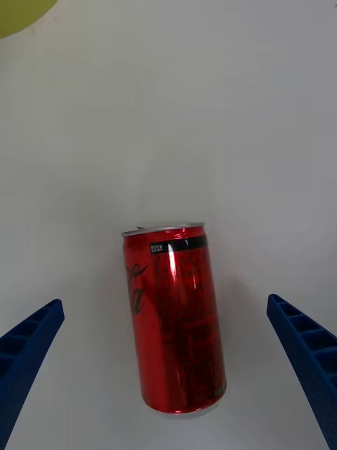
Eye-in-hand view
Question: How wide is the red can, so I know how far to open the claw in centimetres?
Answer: 4.9

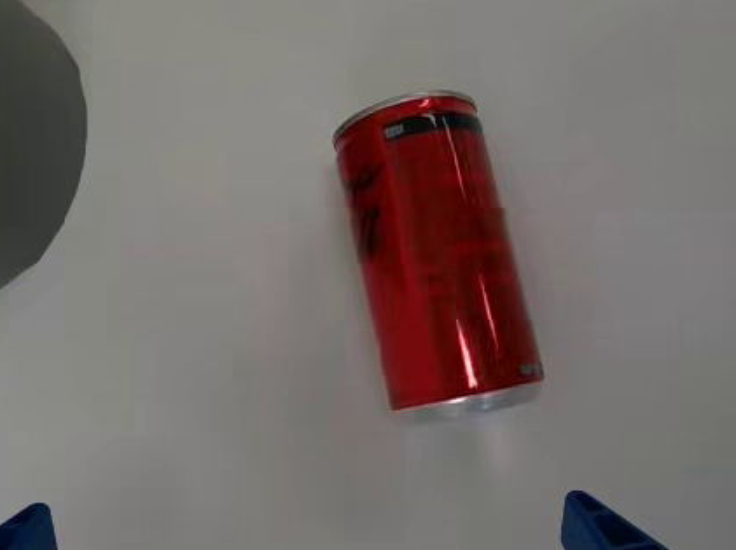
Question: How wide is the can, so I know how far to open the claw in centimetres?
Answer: 5.0

